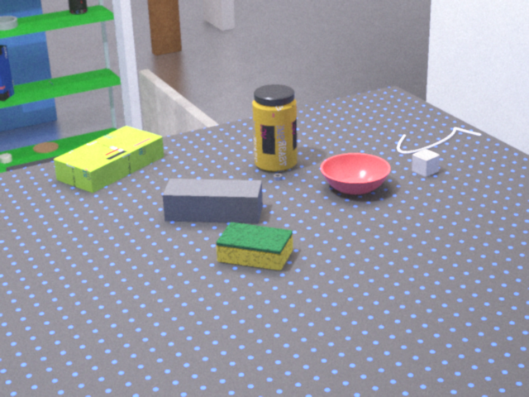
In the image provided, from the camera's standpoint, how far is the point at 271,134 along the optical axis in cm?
156.4

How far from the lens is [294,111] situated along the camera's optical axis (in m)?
1.57

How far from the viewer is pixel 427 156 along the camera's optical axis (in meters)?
1.56

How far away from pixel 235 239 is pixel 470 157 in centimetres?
51.5

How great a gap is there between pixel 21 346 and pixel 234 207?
1.320 ft

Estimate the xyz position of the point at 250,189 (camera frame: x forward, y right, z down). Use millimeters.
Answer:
(1443, -22, -13)

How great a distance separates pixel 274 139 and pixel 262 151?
33 millimetres

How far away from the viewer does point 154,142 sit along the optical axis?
1.64 meters

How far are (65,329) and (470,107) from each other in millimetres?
1025

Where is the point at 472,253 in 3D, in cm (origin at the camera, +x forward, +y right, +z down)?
(134.3, 29.6, 7.8)

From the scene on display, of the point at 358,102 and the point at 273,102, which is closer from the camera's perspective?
the point at 273,102

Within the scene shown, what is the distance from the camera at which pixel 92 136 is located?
145.63 inches

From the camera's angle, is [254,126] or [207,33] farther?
[207,33]

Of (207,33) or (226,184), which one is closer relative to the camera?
(226,184)

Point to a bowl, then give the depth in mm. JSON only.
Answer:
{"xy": [355, 172], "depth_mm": 1570}

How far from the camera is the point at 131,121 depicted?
2.97 meters

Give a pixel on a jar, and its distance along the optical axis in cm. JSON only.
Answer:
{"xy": [274, 127], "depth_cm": 155.8}

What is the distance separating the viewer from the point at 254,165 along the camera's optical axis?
5.351ft

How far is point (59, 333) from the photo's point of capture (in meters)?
1.20
